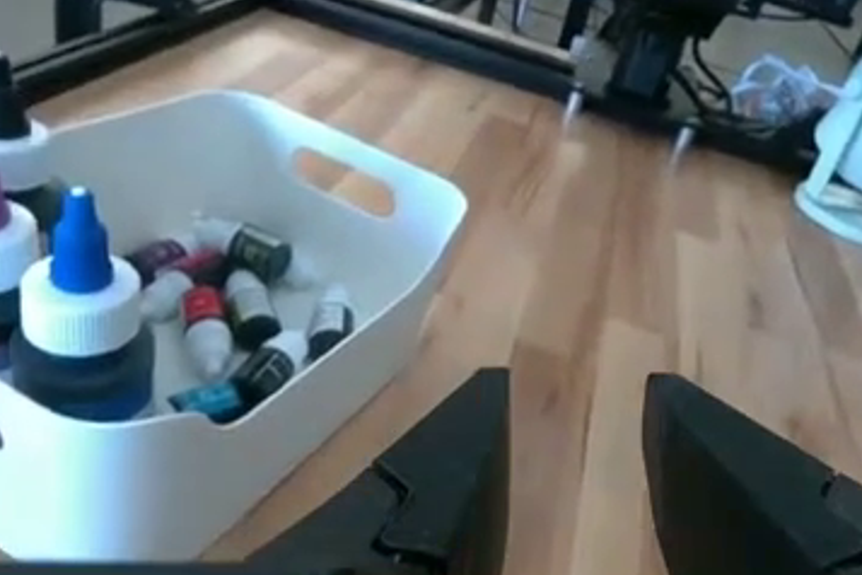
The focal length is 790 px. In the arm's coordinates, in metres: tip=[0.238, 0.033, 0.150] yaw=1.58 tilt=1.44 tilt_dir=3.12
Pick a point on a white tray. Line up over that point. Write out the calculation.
White tray: at (119, 489)
Spot straight below the gripper: below the image
Offset right in the image ~ -0.092 m
Offset up in the image ~ 0.064 m
Image right, in the arm's axes = (cos(yaw), sin(yaw)) = (cos(1.58), sin(1.58)) = (-0.009, 1.000)
Image up, in the arm's axes = (-sin(yaw), cos(yaw)) = (-1.000, -0.009)
Move = offset right * image right + offset up * image up = -0.092 * (-0.009, 1.000) + 0.064 * (-1.000, -0.009) = (-0.063, -0.093) m
New position = tip + move = (0.238, 0.033) + (-0.063, -0.093) = (0.175, -0.060) m
Length of the move = sqrt((-0.063)**2 + (-0.093)**2) = 0.112 m
Lined up before the move (within 0.02 m)? 0.112 >= 0.02, so no
